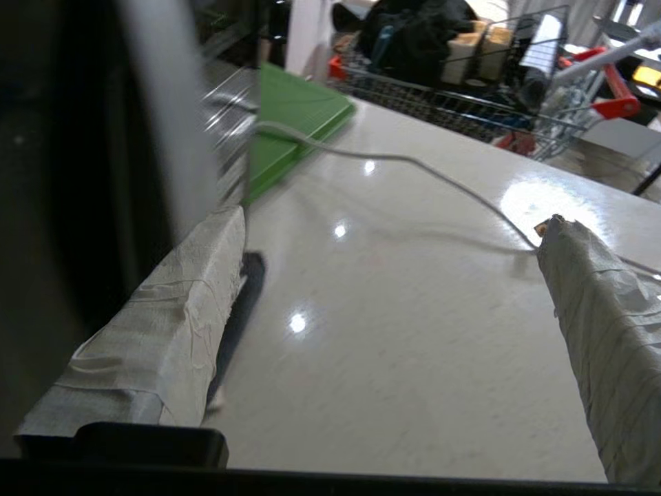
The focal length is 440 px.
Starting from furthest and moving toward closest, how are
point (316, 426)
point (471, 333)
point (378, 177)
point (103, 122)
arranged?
point (378, 177) > point (471, 333) > point (316, 426) > point (103, 122)

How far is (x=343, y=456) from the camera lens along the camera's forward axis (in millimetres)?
310

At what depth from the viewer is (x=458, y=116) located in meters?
1.105

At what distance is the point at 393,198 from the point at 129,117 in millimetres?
435

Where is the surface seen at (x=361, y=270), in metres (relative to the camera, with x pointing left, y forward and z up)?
(-0.032, 0.456, -0.023)

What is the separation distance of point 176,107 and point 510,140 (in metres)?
1.110

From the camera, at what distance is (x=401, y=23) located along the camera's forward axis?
3.566 feet

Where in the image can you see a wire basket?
(460,90)

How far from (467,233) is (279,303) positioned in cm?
25.3

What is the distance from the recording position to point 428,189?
0.580m

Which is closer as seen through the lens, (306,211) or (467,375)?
(467,375)

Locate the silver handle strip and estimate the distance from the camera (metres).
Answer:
[166,117], 0.147 metres

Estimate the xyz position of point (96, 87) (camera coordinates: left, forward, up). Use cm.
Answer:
(7.0, 13.5, 4.8)

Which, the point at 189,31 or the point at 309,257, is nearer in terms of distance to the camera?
the point at 189,31

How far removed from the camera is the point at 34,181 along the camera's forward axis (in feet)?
0.451

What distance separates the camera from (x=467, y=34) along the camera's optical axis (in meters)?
1.082

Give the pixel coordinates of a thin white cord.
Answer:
[419,164]

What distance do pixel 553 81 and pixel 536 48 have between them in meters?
0.088

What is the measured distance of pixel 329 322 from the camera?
0.400 meters

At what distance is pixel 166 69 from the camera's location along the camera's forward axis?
143 mm

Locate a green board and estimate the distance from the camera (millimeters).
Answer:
(295, 117), 606 millimeters
